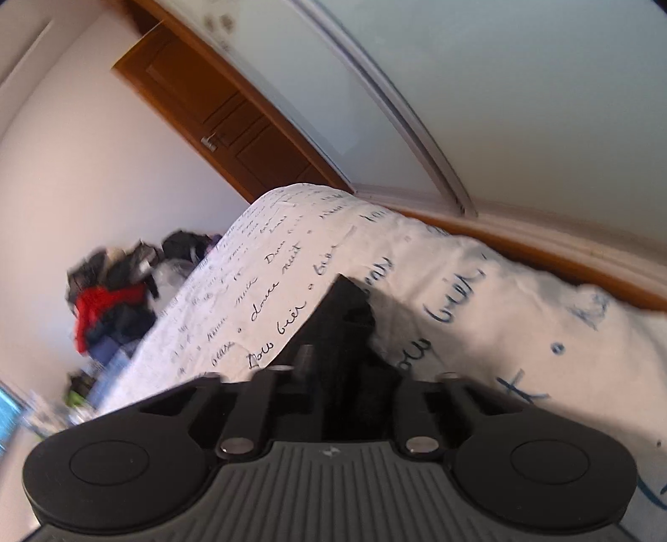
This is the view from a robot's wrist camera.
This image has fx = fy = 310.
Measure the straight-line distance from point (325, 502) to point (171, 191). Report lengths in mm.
About 2535 millimeters
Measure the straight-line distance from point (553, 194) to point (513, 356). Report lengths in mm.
About 607 millimeters
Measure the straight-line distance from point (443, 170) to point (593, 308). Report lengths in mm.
About 743 millimeters
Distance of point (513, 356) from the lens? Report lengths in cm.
About 9.5 centimeters
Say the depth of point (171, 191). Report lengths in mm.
About 2148 millimeters
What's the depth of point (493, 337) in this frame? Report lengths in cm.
About 10.7 centimeters
